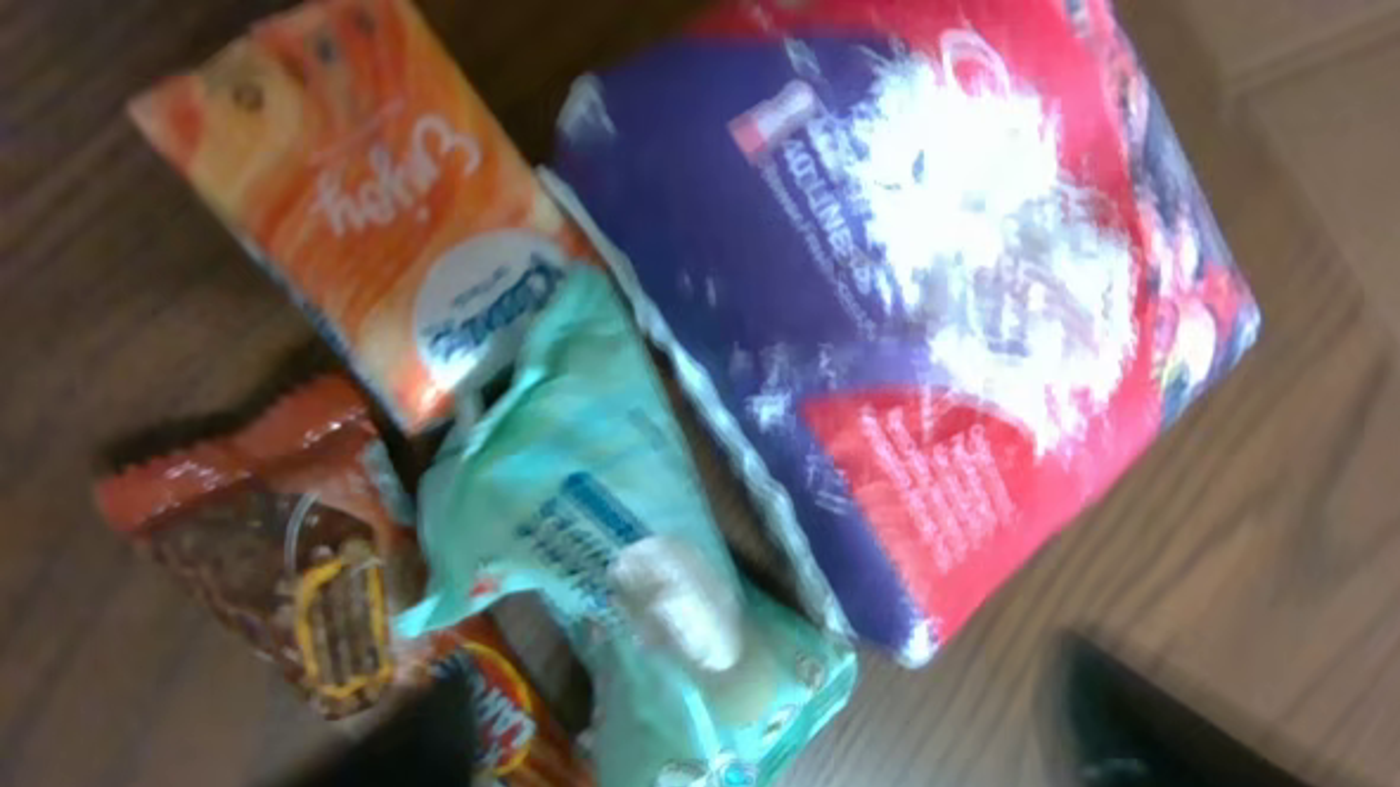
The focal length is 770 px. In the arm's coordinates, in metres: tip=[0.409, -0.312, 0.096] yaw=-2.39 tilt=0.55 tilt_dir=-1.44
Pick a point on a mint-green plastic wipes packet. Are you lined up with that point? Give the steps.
Mint-green plastic wipes packet: pixel (564, 513)
Where the gripper would land: (647, 600)
Gap right in the picture ≈ -0.016 m
Gap up in the picture ≈ 0.016 m
Picture right, in the arm's axes = (cos(yaw), sin(yaw)) = (cos(-2.39), sin(-2.39)) = (-0.731, -0.683)
Picture up, in the arm's axes = (-sin(yaw), cos(yaw)) = (0.683, -0.731)
Move = gap right × picture right + gap up × picture up = -0.016 × (-0.731, -0.683) + 0.016 × (0.683, -0.731) = (0.023, -0.001) m
Target = tip + move = (0.409, -0.312) + (0.023, -0.001) = (0.432, -0.313) m
Distance to move = √(0.023² + (-0.001)²) = 0.023 m
Lined up (within 0.02 m)? 0.023 ≥ 0.02, so no
